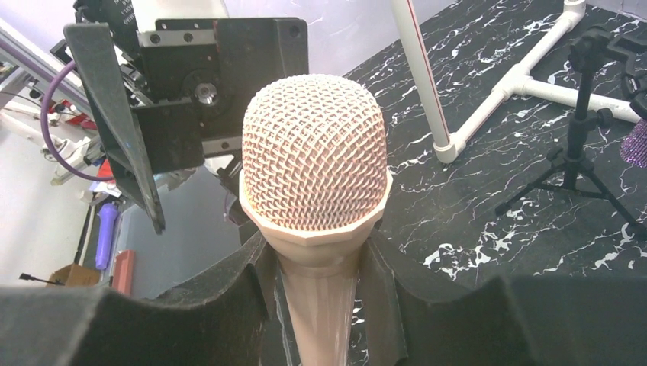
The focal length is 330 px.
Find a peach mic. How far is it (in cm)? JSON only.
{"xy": [315, 177], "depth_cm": 9.1}
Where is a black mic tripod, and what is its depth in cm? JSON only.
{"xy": [569, 162], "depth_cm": 40.2}
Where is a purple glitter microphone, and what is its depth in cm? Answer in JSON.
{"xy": [632, 139], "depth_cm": 31.6}
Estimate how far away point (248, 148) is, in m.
0.099
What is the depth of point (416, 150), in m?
0.642
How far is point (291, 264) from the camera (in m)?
0.120
